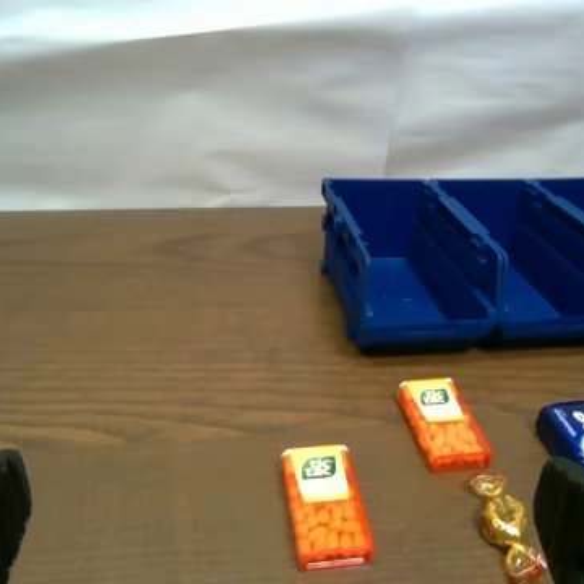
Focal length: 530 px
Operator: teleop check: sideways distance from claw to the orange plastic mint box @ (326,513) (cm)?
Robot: 2.1 centimeters right.
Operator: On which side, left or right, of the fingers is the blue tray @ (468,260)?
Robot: Right.
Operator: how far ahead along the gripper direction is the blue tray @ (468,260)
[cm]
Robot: 30.4 centimeters.
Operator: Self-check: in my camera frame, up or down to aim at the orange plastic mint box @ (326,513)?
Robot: Down.
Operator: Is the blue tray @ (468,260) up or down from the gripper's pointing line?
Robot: Down.
